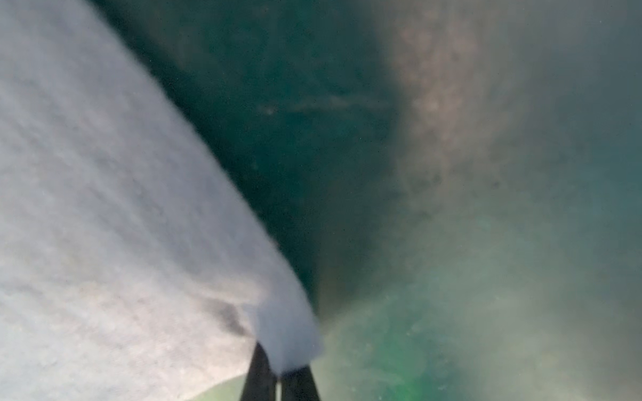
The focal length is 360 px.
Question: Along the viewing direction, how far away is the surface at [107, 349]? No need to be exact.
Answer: roughly 3 in

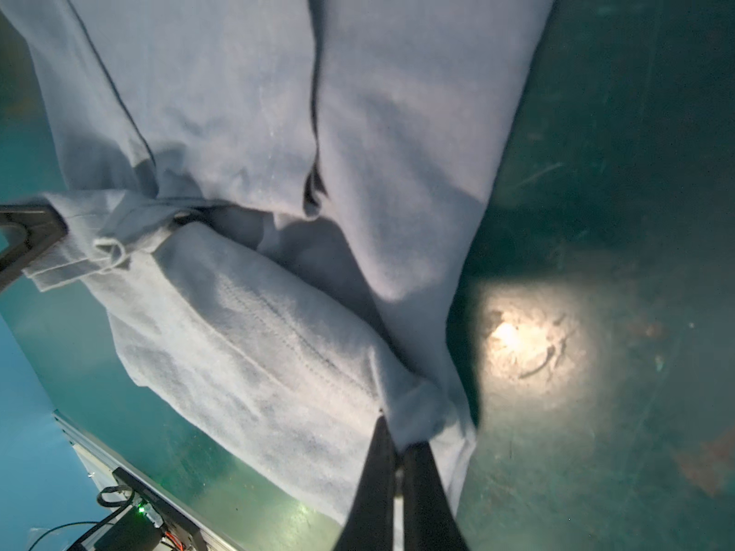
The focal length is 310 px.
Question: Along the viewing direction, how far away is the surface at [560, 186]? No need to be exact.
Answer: roughly 3 in

